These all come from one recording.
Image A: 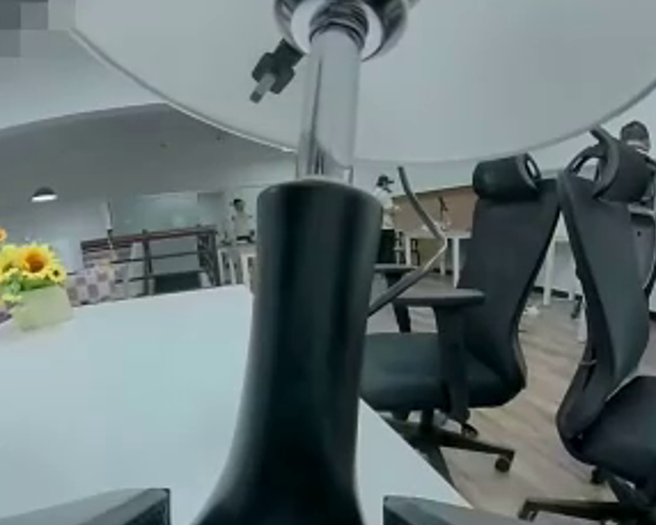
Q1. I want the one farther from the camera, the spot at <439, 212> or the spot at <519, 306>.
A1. the spot at <439, 212>

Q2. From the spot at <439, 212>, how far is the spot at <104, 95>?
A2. about 4.34 m

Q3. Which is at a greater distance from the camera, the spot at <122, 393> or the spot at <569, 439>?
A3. the spot at <569, 439>

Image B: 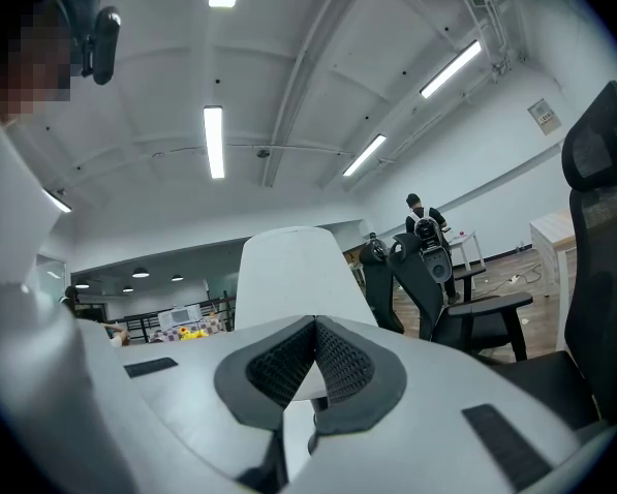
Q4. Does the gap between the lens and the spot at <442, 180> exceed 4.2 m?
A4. no

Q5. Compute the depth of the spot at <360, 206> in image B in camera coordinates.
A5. about 4.63 m

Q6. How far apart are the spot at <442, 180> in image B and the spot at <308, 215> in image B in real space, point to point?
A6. about 3.21 m

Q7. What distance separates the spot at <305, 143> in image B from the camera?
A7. about 2.78 m

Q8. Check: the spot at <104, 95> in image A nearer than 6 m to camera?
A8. yes

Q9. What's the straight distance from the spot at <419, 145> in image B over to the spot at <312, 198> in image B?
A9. about 2.93 m

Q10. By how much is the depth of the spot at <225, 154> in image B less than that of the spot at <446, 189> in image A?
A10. 2.39 m

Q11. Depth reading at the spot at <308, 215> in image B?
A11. about 4.01 m

